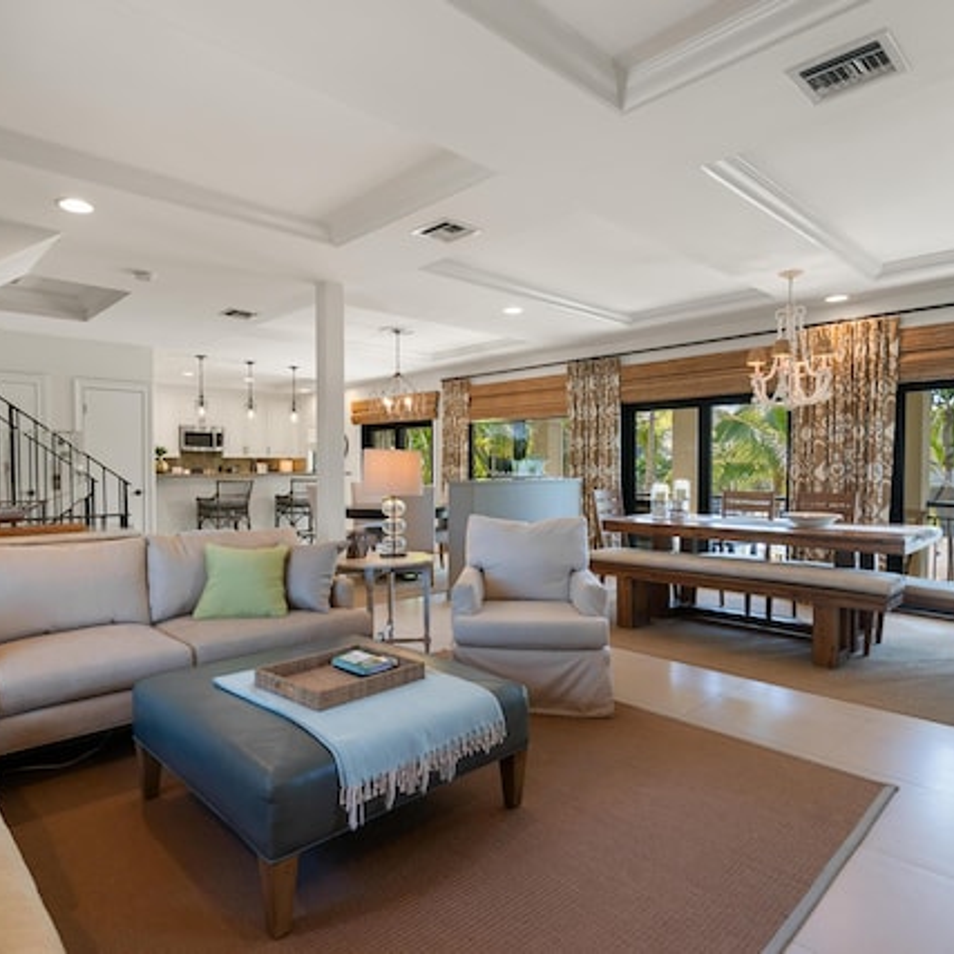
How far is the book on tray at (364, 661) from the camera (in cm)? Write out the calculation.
Endpoints: (335, 655), (394, 669)
True size ≈ 22.3 cm
Apparent size = √((394 - 335)² + (669 - 655)²) = 61 px
Focal length ≈ 650 px
Distance = focal length × true size / apparent size = 650 × 22.3 / 61 = 237.6 cm
